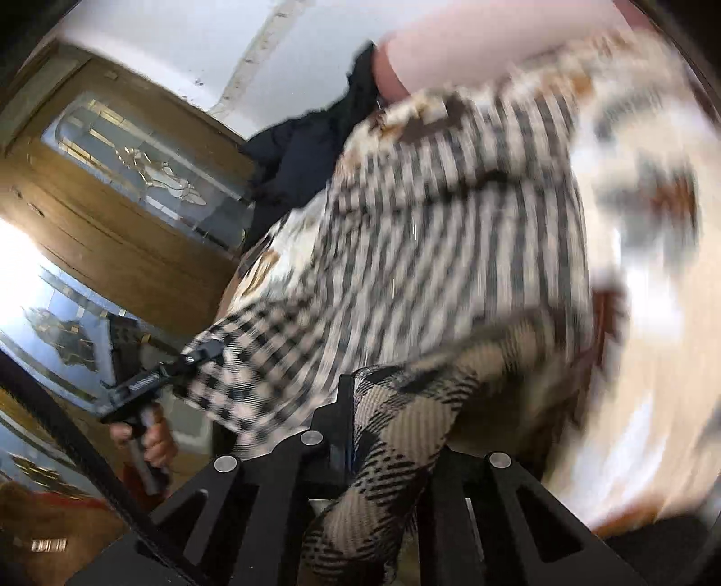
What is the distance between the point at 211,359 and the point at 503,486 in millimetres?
294

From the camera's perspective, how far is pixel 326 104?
0.937 metres

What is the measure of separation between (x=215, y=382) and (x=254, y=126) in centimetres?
142.8

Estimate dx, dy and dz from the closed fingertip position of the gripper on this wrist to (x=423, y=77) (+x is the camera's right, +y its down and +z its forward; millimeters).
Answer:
(162, -610, 365)

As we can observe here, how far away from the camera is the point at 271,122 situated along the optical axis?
111.4cm

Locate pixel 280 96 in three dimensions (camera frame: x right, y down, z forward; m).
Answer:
(-0.351, -0.964, 0.946)

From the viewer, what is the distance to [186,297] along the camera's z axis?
1058 millimetres

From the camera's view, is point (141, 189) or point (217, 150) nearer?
point (141, 189)

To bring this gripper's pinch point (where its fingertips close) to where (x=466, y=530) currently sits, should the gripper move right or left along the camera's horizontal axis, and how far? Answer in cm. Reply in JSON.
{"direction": "right", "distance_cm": 2.4}

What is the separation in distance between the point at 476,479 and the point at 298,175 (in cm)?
74.2

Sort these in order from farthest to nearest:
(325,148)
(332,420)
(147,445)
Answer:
(325,148) → (147,445) → (332,420)

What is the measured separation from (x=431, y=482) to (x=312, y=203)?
27.72 inches

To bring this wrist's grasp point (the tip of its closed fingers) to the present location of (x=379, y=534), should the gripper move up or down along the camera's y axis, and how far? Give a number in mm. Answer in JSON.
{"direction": "down", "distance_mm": 18}

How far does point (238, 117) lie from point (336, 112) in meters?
0.824

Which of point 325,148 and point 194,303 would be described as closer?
point 325,148

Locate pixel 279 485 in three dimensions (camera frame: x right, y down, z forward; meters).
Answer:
(-0.021, 0.047, 0.061)

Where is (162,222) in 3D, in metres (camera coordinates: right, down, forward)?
(-0.853, -0.383, 0.952)

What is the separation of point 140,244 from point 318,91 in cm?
98.3

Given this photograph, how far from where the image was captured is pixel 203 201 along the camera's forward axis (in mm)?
1100

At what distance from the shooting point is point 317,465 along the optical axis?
0.074 metres

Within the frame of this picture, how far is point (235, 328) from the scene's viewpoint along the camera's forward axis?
0.296 metres

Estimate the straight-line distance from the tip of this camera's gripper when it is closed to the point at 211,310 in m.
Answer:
1.206

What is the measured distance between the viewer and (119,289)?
2.740 feet

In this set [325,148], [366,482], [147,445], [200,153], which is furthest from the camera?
[200,153]

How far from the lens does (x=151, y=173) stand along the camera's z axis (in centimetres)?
89.7

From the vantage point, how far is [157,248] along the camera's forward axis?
94.4 centimetres

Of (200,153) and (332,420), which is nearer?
(332,420)
